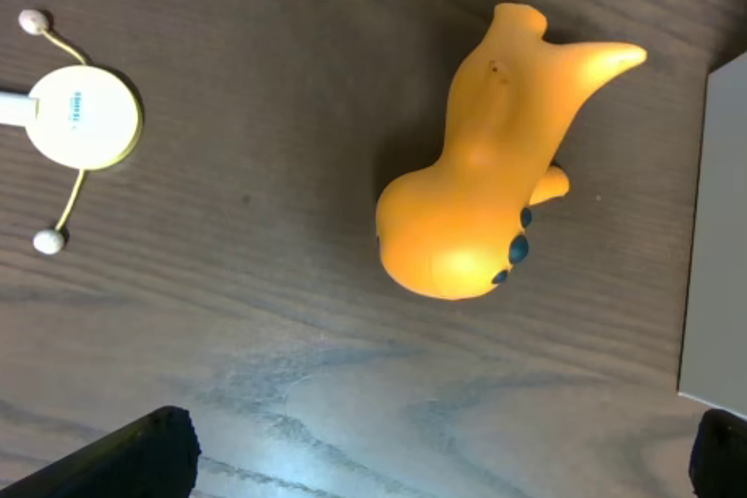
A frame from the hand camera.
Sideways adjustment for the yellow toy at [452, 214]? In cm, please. Right by 0.7 centimeters
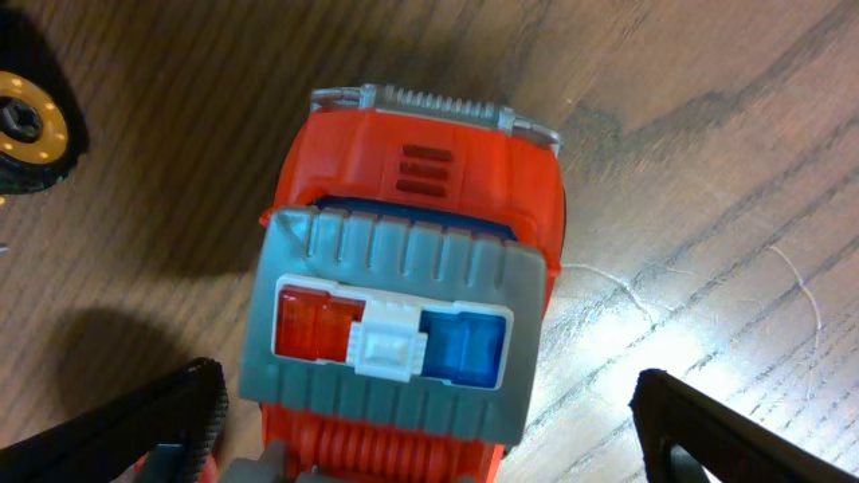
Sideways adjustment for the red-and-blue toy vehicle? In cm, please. Left by 0.2 centimeters
